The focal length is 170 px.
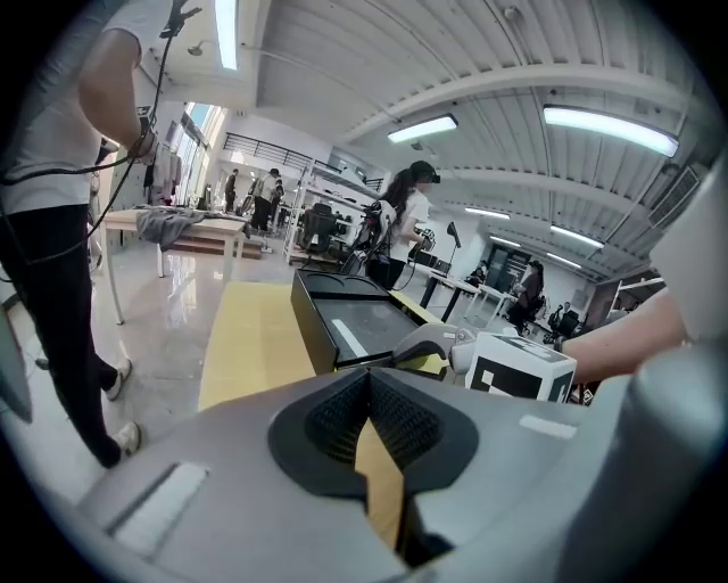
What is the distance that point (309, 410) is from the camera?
60 mm

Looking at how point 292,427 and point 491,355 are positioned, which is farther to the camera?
point 491,355

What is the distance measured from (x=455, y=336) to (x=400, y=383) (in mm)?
129

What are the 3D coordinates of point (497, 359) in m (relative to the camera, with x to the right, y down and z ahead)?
(0.121, 0.066, 0.131)

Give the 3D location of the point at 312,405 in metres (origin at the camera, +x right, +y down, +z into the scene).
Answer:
(-0.024, 0.050, 0.063)

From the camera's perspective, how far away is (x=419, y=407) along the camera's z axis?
66mm

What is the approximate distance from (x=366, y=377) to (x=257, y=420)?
6.3cm

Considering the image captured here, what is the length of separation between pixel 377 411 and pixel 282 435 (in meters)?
0.063

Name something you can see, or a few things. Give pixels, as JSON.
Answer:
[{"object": "box", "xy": [352, 326]}]

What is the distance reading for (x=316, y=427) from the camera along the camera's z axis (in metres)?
0.061

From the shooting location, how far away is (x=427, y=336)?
21.0 centimetres

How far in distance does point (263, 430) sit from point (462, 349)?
0.180 meters

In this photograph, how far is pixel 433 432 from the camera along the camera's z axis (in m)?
0.057

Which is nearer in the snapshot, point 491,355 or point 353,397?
point 353,397

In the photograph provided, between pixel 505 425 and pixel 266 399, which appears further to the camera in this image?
pixel 266 399

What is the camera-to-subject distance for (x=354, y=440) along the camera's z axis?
86mm

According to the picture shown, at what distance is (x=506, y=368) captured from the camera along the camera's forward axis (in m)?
0.121

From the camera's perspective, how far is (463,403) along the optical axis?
0.061m
